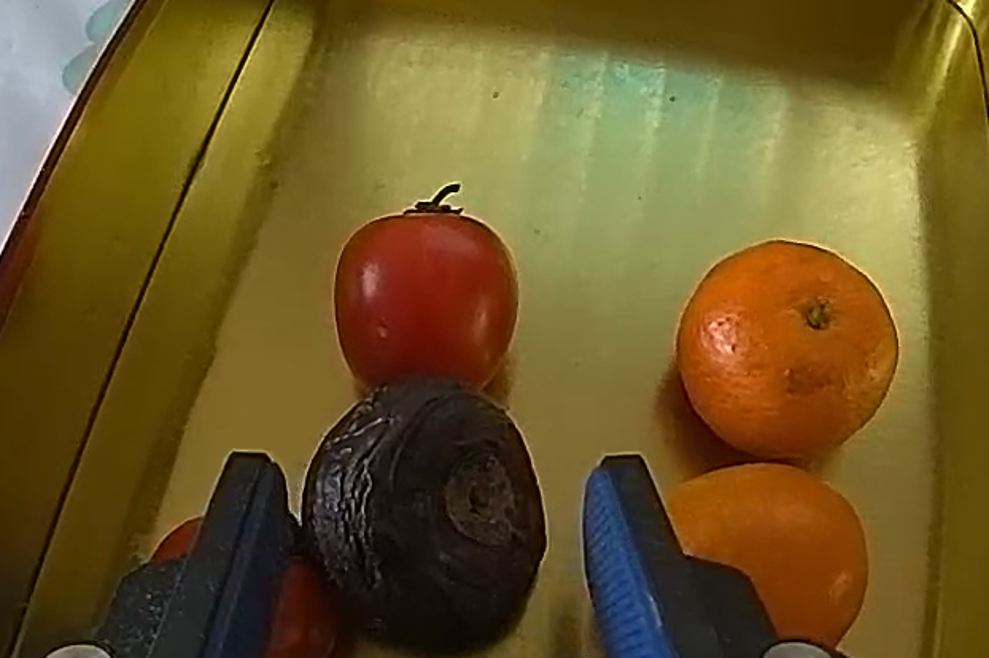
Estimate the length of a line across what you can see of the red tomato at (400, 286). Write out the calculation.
True span ≈ 3.0 cm
Edge pixels: (334, 286), (515, 286)
Span in the image = 515 − 334 = 181 px
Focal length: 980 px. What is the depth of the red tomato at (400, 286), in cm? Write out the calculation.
Distance = focal length × true span / span in the image = 980 × 3.0 / 181 = 16.2 cm
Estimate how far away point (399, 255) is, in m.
0.16
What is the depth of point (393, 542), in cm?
13.1
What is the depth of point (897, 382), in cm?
17.4
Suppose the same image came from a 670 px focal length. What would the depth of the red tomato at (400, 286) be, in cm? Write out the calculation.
Distance = focal length × true span / span in the image = 670 × 3.0 / 181 = 11.1 cm
